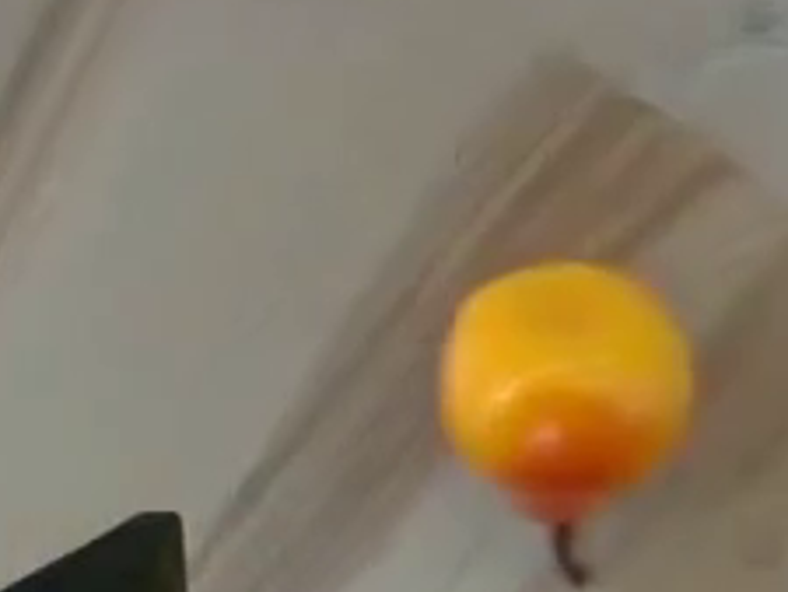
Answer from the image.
The orange fruit at (x=569, y=387) has a depth from the camera of 5 inches.
To fit around the orange fruit at (x=569, y=387), the fingers should spread 1 inch.
